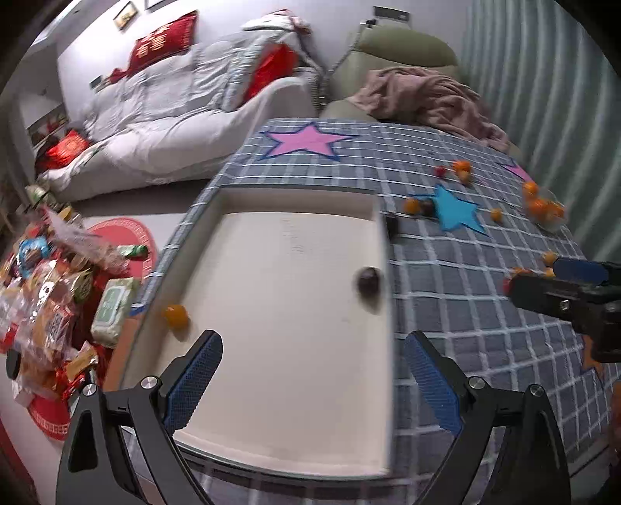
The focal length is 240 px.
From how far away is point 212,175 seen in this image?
108.0cm

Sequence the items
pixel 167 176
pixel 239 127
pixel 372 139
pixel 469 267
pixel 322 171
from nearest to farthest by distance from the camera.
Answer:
pixel 469 267 → pixel 322 171 → pixel 372 139 → pixel 239 127 → pixel 167 176

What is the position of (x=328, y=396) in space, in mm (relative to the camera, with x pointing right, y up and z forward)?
(12, -100, 163)

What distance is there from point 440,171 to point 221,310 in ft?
1.343

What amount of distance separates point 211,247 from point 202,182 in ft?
4.217

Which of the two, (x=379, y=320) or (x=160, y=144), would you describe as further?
(x=160, y=144)

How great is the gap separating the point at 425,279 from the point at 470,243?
0.106 metres

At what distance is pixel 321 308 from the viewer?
213 mm

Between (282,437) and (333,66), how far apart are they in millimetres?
1781

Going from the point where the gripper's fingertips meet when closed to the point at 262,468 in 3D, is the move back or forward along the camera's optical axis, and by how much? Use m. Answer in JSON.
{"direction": "back", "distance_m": 0.021}

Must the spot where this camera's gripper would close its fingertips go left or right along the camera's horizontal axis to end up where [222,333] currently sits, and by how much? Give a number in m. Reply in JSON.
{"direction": "left", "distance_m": 0.080}

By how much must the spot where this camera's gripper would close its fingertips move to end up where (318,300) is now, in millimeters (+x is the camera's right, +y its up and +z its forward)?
(5, 3, 87)

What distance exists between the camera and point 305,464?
0.129m

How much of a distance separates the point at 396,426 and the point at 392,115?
3.304 ft

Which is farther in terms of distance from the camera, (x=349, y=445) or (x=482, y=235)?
(x=482, y=235)

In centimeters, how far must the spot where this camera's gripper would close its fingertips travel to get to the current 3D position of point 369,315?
9.3

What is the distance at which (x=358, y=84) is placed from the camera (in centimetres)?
105.0

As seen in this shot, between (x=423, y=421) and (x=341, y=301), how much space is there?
0.430ft

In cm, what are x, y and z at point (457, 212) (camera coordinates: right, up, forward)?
(21.6, 8.0, 30.7)

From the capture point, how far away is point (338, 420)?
15.1 centimetres

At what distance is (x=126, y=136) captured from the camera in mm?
1027

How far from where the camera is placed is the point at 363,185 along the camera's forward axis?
34.5 cm

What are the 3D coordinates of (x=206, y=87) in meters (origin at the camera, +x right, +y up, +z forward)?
(-0.704, 1.169, 1.137)

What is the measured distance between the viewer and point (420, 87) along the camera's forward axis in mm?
711

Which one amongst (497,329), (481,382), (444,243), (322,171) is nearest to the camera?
(481,382)

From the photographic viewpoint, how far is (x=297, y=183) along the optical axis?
35.1 cm

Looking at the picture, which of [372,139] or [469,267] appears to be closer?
[469,267]
